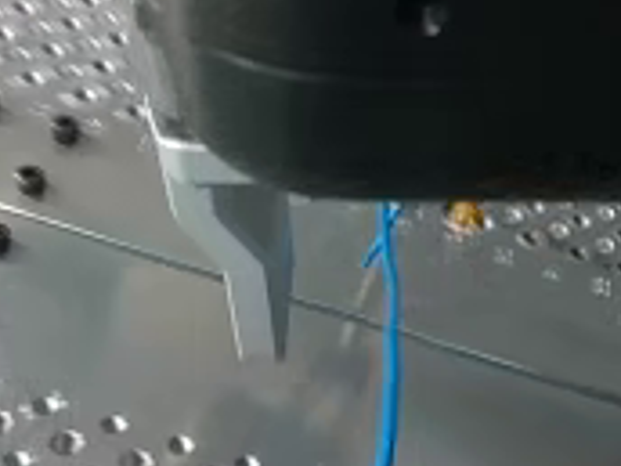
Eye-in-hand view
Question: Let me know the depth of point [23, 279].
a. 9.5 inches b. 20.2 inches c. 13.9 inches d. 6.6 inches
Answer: c. 13.9 inches

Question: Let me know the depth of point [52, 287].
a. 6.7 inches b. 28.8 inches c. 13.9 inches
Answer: c. 13.9 inches

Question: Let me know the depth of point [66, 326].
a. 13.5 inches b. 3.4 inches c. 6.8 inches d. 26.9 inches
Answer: a. 13.5 inches

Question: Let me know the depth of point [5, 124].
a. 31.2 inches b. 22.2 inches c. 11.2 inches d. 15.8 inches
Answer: d. 15.8 inches

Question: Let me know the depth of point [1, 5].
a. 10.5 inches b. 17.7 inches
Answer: b. 17.7 inches

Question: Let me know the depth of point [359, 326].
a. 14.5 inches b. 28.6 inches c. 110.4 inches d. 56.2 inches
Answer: a. 14.5 inches

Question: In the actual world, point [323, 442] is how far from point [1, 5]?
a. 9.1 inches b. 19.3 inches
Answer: a. 9.1 inches

